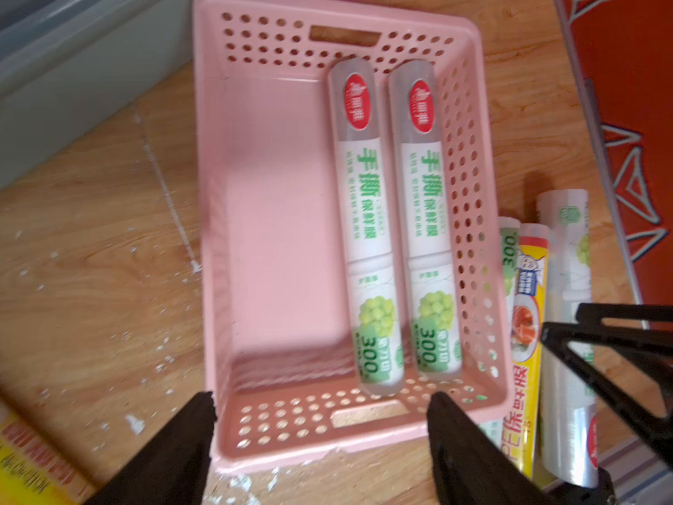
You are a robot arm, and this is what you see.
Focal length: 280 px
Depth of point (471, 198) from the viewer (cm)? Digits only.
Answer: 28.5
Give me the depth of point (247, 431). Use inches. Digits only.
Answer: 8.8
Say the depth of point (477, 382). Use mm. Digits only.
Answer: 281
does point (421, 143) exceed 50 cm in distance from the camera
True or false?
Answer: False
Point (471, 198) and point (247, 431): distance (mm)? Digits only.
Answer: 279
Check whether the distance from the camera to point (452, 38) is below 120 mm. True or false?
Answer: False
